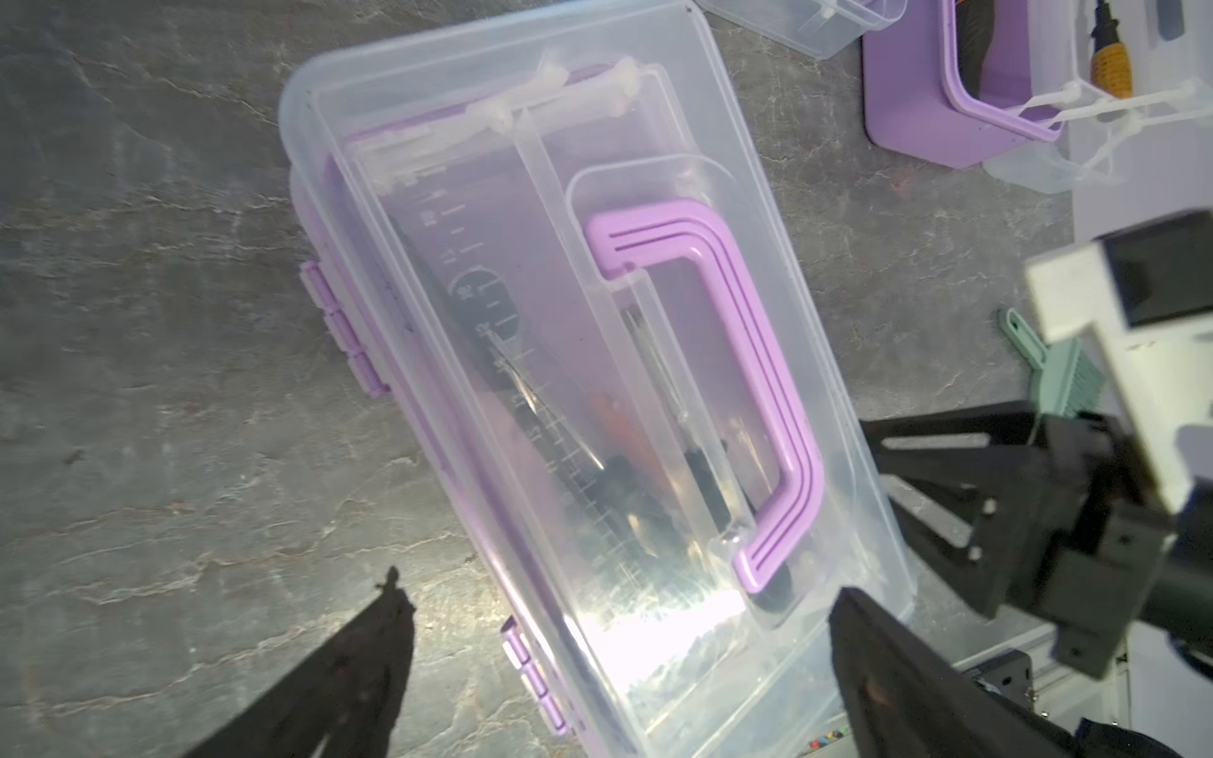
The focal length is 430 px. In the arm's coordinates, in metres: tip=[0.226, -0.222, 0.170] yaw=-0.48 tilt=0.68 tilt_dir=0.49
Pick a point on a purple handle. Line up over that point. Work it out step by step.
Purple handle: pixel (637, 238)
Going straight down, the gripper lands at: (493, 490)
Offset right in the picture ≈ 0.018 m
Offset up in the picture ≈ 0.091 m
Picture right, in the arm's axes = (cos(yaw), sin(yaw)) = (cos(-0.48), sin(-0.48)) = (0.887, -0.462)
Picture up, in the arm's axes = (-sin(yaw), cos(yaw)) = (0.462, 0.887)
Move = offset right × picture right + offset up × picture up = 0.018 × (0.887, -0.462) + 0.091 × (0.462, 0.887) = (0.058, 0.072) m
Target = tip + move = (0.226, -0.222) + (0.058, 0.072) = (0.284, -0.150) m
Length of the move = √(0.058² + 0.072²) = 0.092 m
Lined up before moving (within 0.02 m)? 0.092 ≥ 0.02, so no
